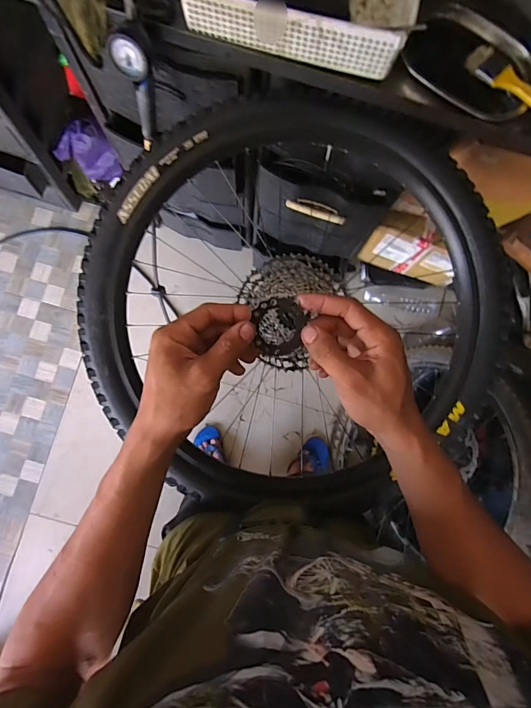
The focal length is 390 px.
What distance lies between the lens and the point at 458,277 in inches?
26.56

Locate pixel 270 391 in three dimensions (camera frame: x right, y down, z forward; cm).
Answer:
(1.7, 13.5, 138.0)

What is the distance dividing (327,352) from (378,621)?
199mm

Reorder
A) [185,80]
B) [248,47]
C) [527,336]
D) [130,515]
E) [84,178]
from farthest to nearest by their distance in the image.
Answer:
1. [84,178]
2. [527,336]
3. [185,80]
4. [248,47]
5. [130,515]

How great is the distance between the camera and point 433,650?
0.800 ft

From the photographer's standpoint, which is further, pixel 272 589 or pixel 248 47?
pixel 248 47

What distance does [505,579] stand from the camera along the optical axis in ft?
1.086

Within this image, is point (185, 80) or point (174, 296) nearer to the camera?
point (185, 80)

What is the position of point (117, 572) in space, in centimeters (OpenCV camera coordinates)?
(-12.8, 19.0, 33.7)

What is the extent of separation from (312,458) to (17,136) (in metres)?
1.278

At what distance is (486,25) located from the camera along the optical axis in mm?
595

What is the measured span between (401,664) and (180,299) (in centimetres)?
130.9

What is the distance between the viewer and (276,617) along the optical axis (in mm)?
273

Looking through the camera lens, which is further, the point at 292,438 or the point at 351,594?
the point at 292,438

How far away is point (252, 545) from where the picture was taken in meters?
0.397

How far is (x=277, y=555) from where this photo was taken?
0.351m

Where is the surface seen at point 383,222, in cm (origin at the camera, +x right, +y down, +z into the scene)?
(30.9, -34.2, 101.4)

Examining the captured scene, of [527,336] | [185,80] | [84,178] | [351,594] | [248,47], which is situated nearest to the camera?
[351,594]

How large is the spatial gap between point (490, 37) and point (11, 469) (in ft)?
5.413

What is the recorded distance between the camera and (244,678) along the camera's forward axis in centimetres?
21.4

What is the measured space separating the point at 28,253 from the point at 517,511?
63.52 inches

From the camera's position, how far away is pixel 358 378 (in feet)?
1.069

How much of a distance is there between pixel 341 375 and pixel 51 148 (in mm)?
1258
